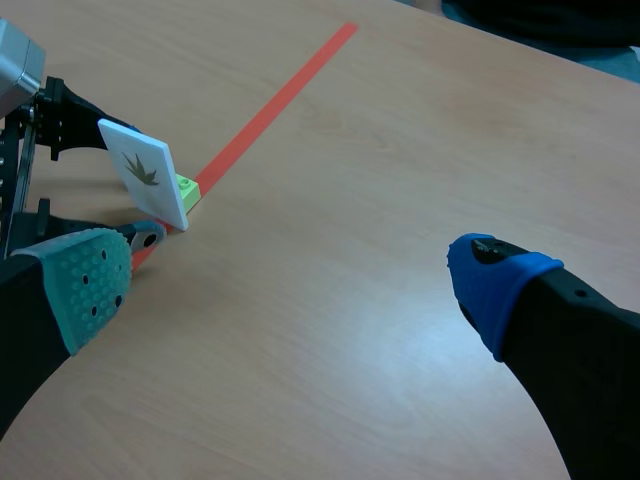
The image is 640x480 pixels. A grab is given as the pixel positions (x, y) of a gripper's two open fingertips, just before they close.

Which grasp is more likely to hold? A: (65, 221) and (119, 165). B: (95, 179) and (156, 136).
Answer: B

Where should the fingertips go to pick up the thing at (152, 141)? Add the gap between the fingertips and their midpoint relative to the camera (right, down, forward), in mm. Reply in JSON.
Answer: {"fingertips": [[91, 151], [196, 180]], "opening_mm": 88, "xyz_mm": [-138, -55, 292]}

